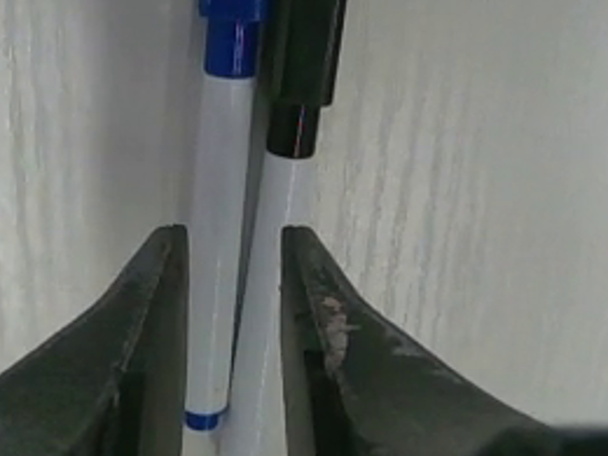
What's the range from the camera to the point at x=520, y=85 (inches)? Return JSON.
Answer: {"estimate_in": 6.7}
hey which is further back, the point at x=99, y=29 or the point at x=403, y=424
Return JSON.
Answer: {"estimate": "point at x=99, y=29"}
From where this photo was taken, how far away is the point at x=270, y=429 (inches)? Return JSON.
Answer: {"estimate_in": 7.4}
